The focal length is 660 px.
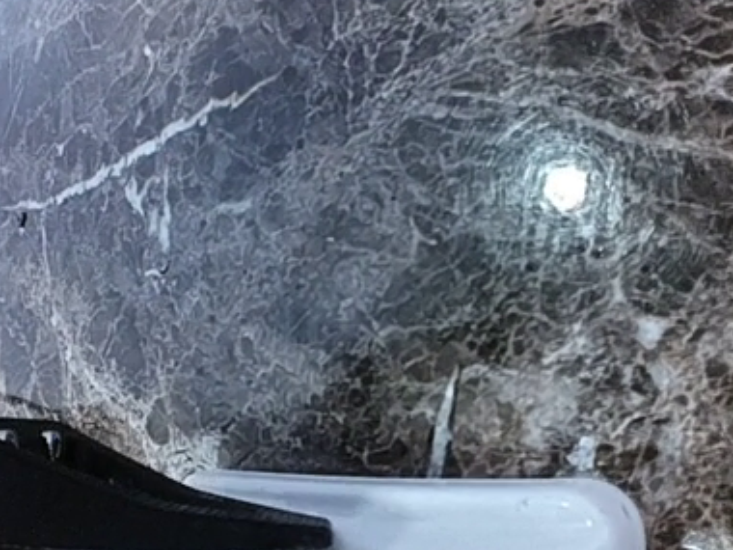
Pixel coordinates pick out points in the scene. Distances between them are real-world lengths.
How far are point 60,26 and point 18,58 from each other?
0.086 m

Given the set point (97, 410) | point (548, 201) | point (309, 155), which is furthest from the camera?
point (97, 410)

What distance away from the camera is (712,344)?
0.093 metres

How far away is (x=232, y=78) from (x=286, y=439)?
0.106m

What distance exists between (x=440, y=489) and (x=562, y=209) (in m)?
0.054

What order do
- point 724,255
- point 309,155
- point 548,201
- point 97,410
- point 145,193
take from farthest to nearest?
point 97,410 → point 145,193 → point 309,155 → point 548,201 → point 724,255

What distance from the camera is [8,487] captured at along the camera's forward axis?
9.2 centimetres

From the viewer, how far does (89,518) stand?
9.7 centimetres

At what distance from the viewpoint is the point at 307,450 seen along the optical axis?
0.159 metres

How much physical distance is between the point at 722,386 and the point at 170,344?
6.56 inches

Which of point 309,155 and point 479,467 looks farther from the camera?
point 309,155

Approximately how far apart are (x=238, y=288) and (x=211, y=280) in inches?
0.56

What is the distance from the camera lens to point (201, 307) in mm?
195

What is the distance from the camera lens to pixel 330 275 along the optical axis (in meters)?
0.155

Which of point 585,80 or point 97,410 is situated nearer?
point 585,80

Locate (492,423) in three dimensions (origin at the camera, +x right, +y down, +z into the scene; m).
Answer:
(0.024, 0.028, 0.122)

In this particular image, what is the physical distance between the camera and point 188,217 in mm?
203

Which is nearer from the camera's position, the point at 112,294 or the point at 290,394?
the point at 290,394

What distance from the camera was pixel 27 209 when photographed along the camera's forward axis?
0.332 m

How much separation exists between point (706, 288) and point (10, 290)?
0.368 metres

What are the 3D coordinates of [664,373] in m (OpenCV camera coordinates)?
(0.048, 0.016, 0.099)

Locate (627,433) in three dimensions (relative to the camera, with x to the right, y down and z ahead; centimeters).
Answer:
(4.4, 2.6, 10.3)

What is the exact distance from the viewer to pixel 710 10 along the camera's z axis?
0.309 feet
